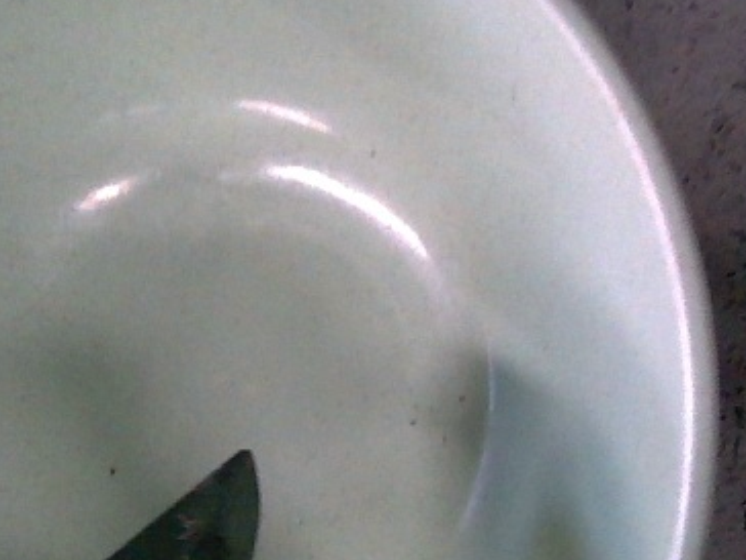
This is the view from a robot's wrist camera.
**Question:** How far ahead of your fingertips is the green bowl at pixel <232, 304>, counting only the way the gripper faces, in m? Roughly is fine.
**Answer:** ~0.04 metres.

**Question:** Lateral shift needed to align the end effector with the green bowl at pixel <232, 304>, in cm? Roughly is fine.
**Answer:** 5 centimetres to the left.

